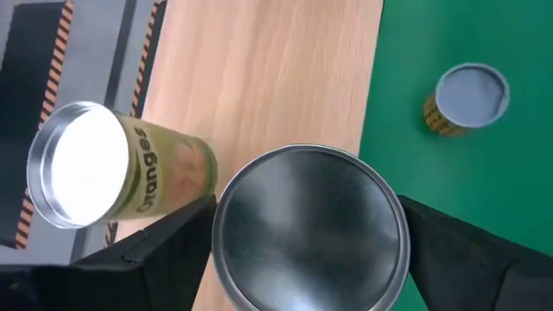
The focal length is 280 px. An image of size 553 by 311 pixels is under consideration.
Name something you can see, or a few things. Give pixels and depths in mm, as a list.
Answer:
- silver-topped can [310, 226]: 96 mm

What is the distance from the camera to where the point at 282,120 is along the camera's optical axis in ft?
0.720

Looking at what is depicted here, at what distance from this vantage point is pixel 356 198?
9.6 centimetres

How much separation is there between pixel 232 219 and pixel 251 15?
0.646 feet

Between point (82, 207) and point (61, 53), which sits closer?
point (82, 207)

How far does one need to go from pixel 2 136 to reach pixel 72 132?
2.175 meters

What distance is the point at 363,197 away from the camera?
95 mm

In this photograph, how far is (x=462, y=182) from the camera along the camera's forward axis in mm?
308

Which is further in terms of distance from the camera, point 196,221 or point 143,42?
point 143,42

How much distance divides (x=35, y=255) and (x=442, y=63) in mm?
2043

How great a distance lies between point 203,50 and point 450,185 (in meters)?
0.294

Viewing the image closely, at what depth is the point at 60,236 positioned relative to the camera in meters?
1.494

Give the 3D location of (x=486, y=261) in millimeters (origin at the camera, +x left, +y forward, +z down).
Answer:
(-46, 62, 23)

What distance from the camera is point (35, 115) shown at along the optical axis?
5.303 feet

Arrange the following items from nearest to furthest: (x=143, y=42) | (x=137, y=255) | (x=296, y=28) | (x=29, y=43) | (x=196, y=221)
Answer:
1. (x=137, y=255)
2. (x=196, y=221)
3. (x=296, y=28)
4. (x=143, y=42)
5. (x=29, y=43)

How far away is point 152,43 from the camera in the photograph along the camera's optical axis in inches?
57.48

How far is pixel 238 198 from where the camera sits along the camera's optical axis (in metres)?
0.100

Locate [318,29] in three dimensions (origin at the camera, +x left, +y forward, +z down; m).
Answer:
(-0.031, 0.219, -0.101)
